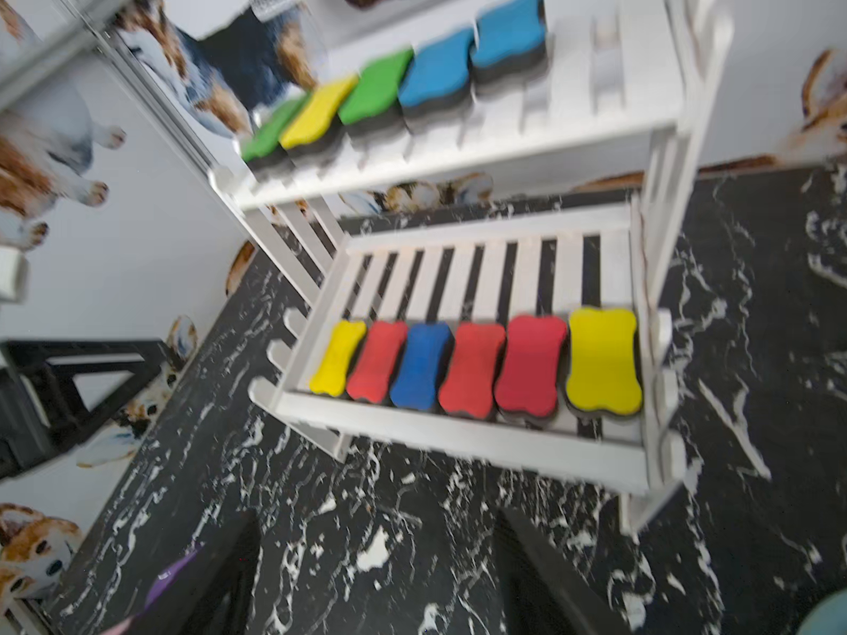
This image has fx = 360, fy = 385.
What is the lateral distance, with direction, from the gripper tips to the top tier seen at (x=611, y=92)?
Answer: From here, 10.6 cm to the right.
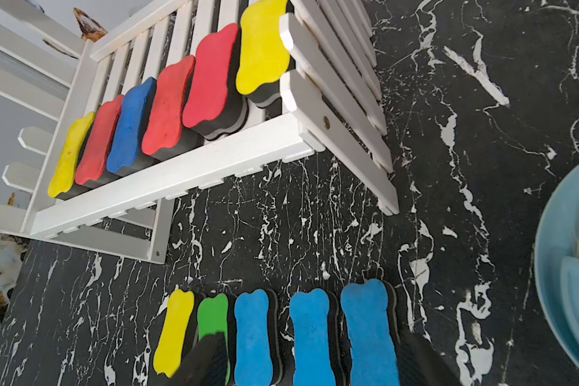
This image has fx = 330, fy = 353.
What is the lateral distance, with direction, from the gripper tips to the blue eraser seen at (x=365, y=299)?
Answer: From here, 3.7 cm to the right.
